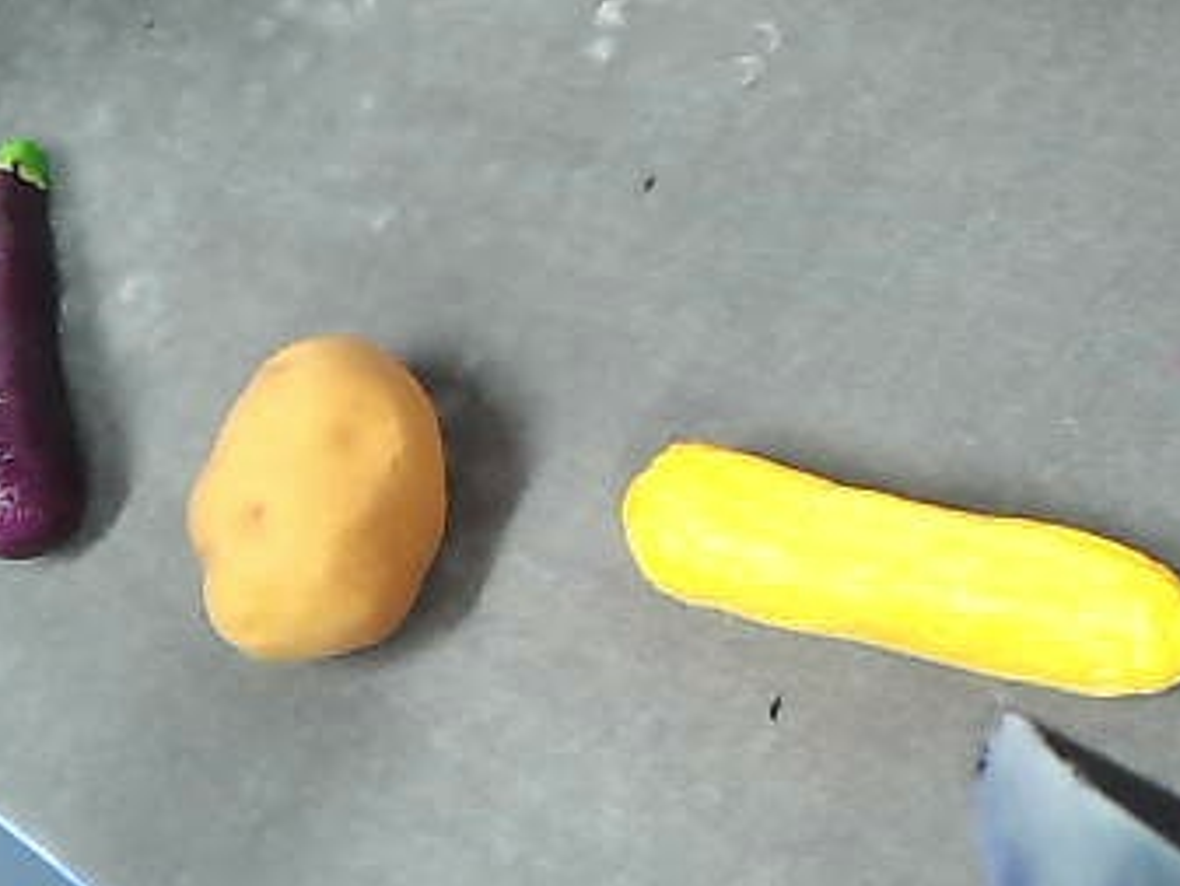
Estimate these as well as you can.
In this photo, the way the corn cob must go, left or right, to reach the eggplant is left.
For the eggplant versus the corn cob in the camera frame, the vertical direction is up.
For horizontal centring in the image, the potato has to move to the right.
